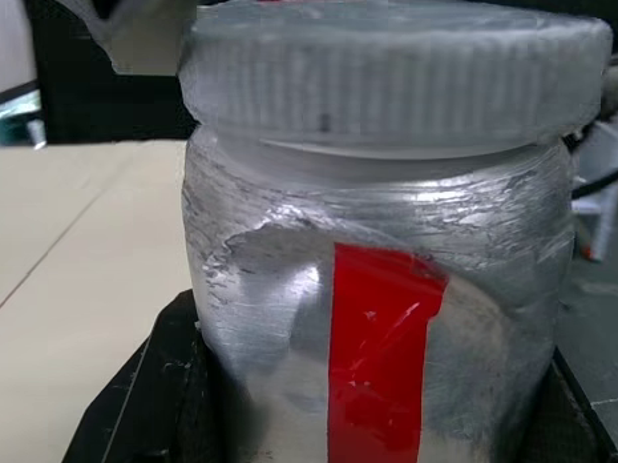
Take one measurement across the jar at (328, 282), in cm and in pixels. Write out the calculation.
True size ≈ 4.6 cm
Edge pixels: (193, 282), (560, 282)
Apparent size = 560 − 193 = 367 px
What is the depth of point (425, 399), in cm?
6.1
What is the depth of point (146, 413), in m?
0.064
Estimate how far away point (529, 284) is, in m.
0.060
